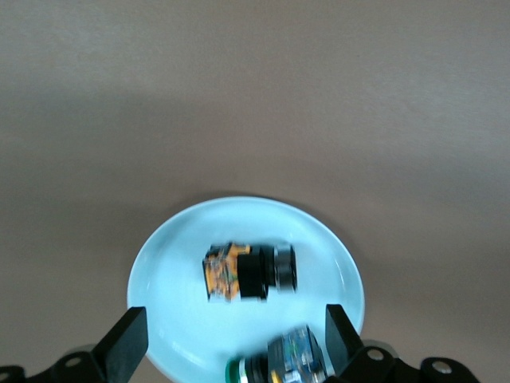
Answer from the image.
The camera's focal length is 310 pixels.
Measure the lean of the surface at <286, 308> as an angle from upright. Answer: 89 degrees
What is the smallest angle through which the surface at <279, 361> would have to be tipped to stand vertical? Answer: 10 degrees
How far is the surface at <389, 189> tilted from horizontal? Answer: 0 degrees
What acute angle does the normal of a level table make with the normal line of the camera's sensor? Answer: 15 degrees
